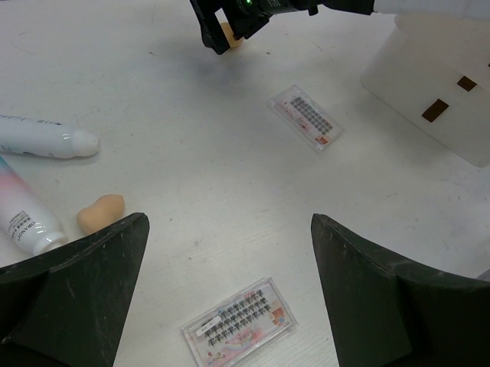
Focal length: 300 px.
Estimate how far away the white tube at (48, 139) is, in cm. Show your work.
Real size ≈ 4.3 cm
Edges: (47, 156), (50, 121)
Apparent size = √((50 - 47)² + (156 - 121)²) = 35 px
Depth = focal length · real size / apparent size = 300 · 4.3 / 35 = 36.9 cm
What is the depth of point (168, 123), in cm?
44.2
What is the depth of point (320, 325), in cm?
35.8
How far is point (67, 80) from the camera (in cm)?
44.2
